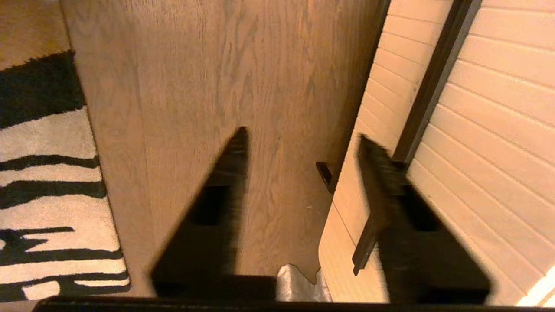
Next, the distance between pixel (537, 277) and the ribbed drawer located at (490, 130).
A straight line from pixel (537, 277) to the ribbed drawer located at (490, 130) would be 10.9 cm long.
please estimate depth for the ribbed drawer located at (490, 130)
From the lens, the ribbed drawer located at (490, 130) is about 22.3 cm away.
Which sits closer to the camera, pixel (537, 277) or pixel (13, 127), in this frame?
Of pixel (537, 277) and pixel (13, 127), the one in front from the camera's view is pixel (537, 277).
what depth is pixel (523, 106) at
The camera is separated from pixel (523, 106) by 19.9 cm.
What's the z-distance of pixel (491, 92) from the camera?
In this image, the depth of pixel (491, 92) is roughly 22.2 cm.
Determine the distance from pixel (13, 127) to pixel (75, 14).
The distance separating pixel (13, 127) and pixel (75, 14) is roughly 22.5 cm.
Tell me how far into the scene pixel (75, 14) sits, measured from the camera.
Along the camera's viewing axis, pixel (75, 14) is 40.7 cm out.
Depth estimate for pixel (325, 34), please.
From the lens, pixel (325, 34) is about 48.9 cm away.
